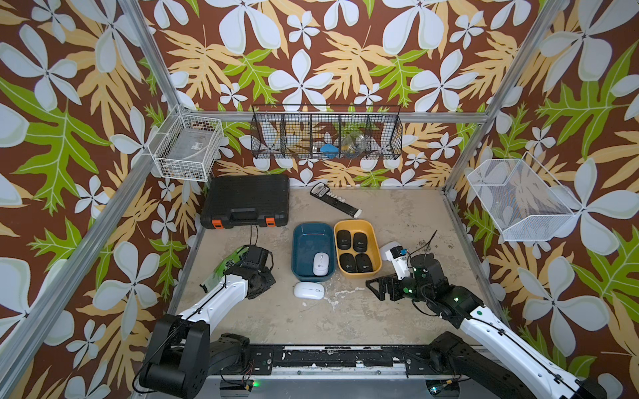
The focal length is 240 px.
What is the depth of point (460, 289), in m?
0.571
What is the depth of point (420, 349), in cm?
77.3
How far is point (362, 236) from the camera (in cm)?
102.6
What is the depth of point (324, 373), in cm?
74.6
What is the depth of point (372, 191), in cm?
122.5
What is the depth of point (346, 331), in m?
0.818
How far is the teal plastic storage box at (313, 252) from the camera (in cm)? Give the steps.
Actual size: about 23.0 cm
Opposite edges: (313, 222), (313, 281)
Apparent size = 281 - 222 = 59 px
Depth = focal length * actual size / apparent size = 240 * 23.0 / 59 = 93.6 cm
